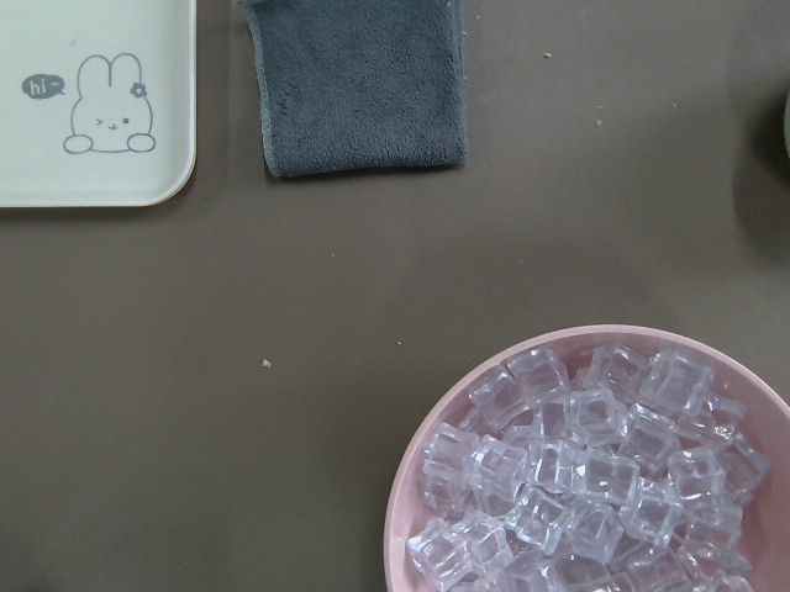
**How wide is the ice @ (675, 381), for grasping purposes? Tell me briefly.**
Around 0.025 meters across.

**How far is the ice @ (675, 381) from where the picture was taken? Tell me briefly.**
Approximately 0.271 meters.

